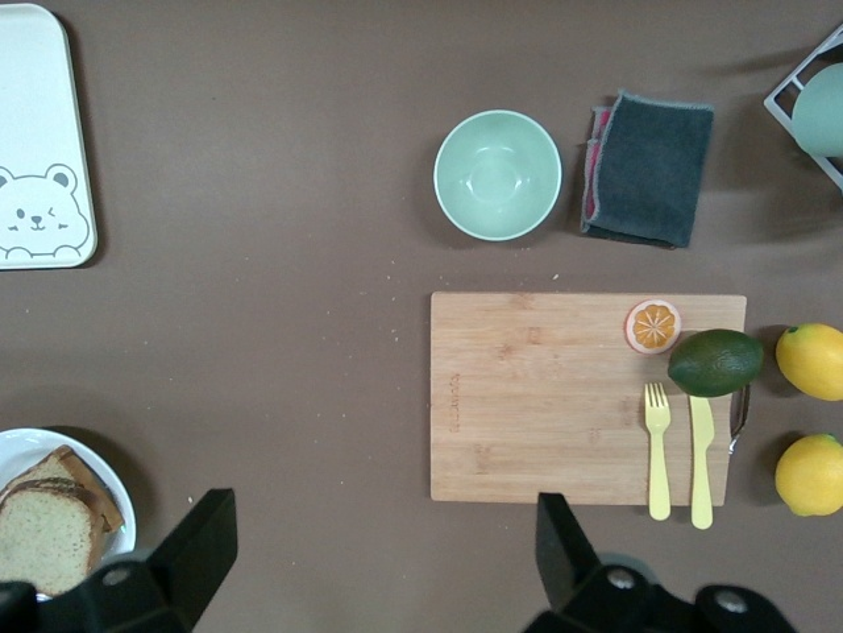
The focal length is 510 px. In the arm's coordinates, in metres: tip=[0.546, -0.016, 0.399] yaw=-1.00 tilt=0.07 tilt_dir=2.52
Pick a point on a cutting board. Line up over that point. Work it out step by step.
Cutting board: pixel (536, 375)
Spot straight below the gripper: (433, 323)
Gap right in the image ≈ 0.109 m
Gap up in the image ≈ -0.057 m
Image right, in the arm's axes = (cos(yaw), sin(yaw)) = (cos(-1.00), sin(-1.00)) = (0.540, -0.841)
Image up, in the arm's axes = (-sin(yaw), cos(yaw)) = (0.841, 0.540)
Move = gap right × image right + gap up × image up = 0.109 × (0.540, -0.841) + (-0.057) × (0.841, 0.540) = (0.011, -0.122) m
Goal = tip + move = (0.546, -0.016) + (0.011, -0.122) = (0.557, -0.138) m
Length of the move = √(0.011² + (-0.122)²) = 0.122 m
Lined up before moving (within 0.02 m)? 0.122 ≥ 0.02, so no
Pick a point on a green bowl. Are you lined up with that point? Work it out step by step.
Green bowl: pixel (498, 165)
Spot straight below the gripper: (433, 323)
Gap right in the image ≈ 0.068 m
Gap up in the image ≈ 0.161 m
Image right, in the arm's axes = (cos(yaw), sin(yaw)) = (cos(-1.00), sin(-1.00)) = (0.540, -0.841)
Image up, in the arm's axes = (-sin(yaw), cos(yaw)) = (0.841, 0.540)
Move = gap right × image right + gap up × image up = 0.068 × (0.540, -0.841) + 0.161 × (0.841, 0.540) = (0.172, 0.030) m
Goal = tip + move = (0.546, -0.016) + (0.172, 0.030) = (0.718, 0.014) m
Length of the move = √(0.172² + 0.030²) = 0.175 m
Lined up (within 0.02 m)? 0.175 ≥ 0.02, so no
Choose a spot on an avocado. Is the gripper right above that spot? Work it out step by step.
Avocado: pixel (713, 363)
Spot straight below the gripper: (433, 323)
Gap right in the image ≈ 0.267 m
Gap up in the image ≈ -0.032 m
Image right, in the arm's axes = (cos(yaw), sin(yaw)) = (cos(-1.00), sin(-1.00)) = (0.540, -0.841)
Image up, in the arm's axes = (-sin(yaw), cos(yaw)) = (0.841, 0.540)
Move = gap right × image right + gap up × image up = 0.267 × (0.540, -0.841) + (-0.032) × (0.841, 0.540) = (0.117, -0.242) m
Goal = tip + move = (0.546, -0.016) + (0.117, -0.242) = (0.663, -0.258) m
Length of the move = √(0.117² + (-0.242)²) = 0.269 m
Lined up (within 0.02 m)? 0.269 ≥ 0.02, so no
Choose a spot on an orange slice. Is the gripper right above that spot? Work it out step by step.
Orange slice: pixel (653, 322)
Spot straight below the gripper: (433, 323)
Gap right in the image ≈ 0.229 m
Gap up in the image ≈ 0.000 m
Image right, in the arm's axes = (cos(yaw), sin(yaw)) = (cos(-1.00), sin(-1.00)) = (0.540, -0.841)
Image up, in the arm's axes = (-sin(yaw), cos(yaw)) = (0.841, 0.540)
Move = gap right × image right + gap up × image up = 0.229 × (0.540, -0.841) + 0.000 × (0.841, 0.540) = (0.124, -0.193) m
Goal = tip + move = (0.546, -0.016) + (0.124, -0.193) = (0.670, -0.209) m
Length of the move = √(0.124² + (-0.193)²) = 0.229 m
Lined up (within 0.02 m)? 0.229 ≥ 0.02, so no
